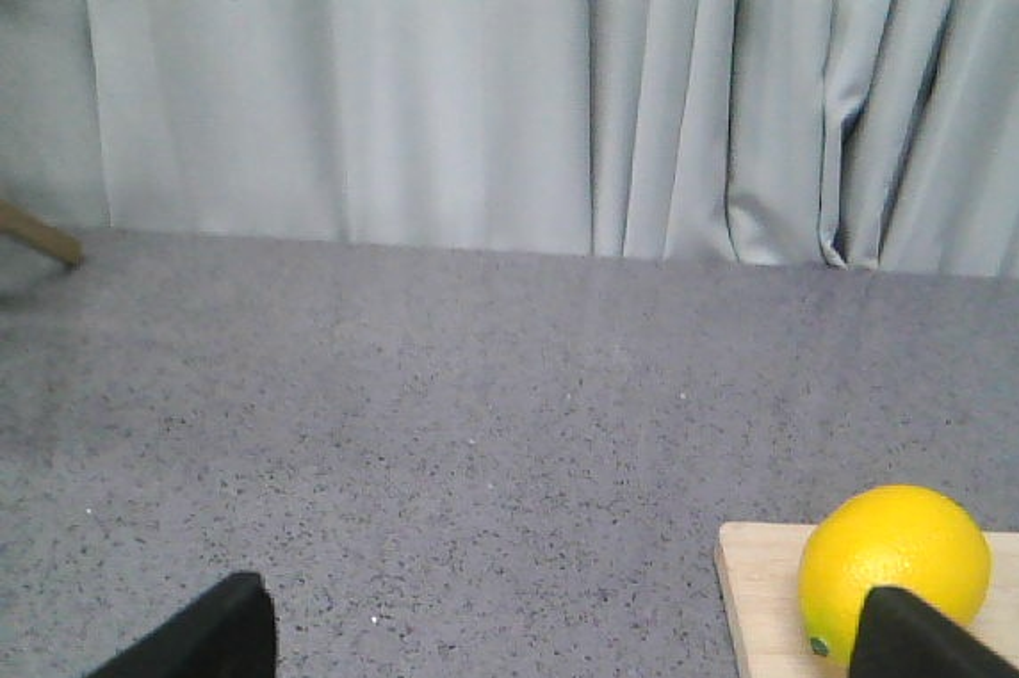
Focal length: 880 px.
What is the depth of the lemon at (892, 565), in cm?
34.5
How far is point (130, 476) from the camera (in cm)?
46.0
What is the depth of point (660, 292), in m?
0.664
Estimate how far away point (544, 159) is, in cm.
67.1
